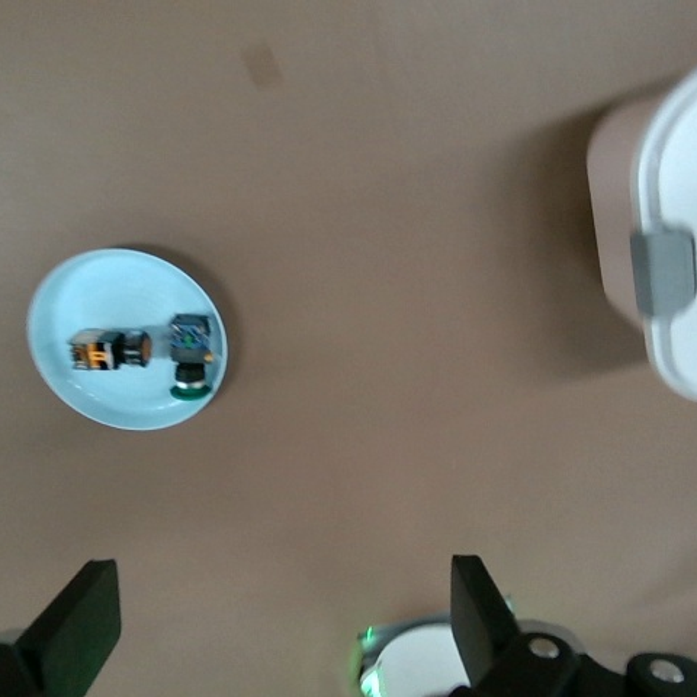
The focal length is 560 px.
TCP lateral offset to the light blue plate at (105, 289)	Left 19.8 centimeters.
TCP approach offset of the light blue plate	37.9 centimeters.
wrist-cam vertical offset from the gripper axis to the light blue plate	Up 9.1 centimeters.
